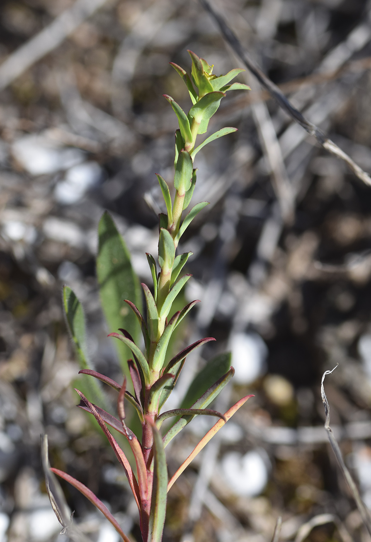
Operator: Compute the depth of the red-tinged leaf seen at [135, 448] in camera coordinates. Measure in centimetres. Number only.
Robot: 8.9
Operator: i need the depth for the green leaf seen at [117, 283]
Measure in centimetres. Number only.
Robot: 12.6
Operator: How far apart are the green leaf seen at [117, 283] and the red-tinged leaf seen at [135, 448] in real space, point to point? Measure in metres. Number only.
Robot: 0.047
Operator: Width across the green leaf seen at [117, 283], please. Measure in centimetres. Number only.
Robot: 1.0
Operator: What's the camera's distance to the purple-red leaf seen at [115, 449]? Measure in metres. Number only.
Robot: 0.094
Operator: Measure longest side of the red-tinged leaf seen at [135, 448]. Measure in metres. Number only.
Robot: 0.023
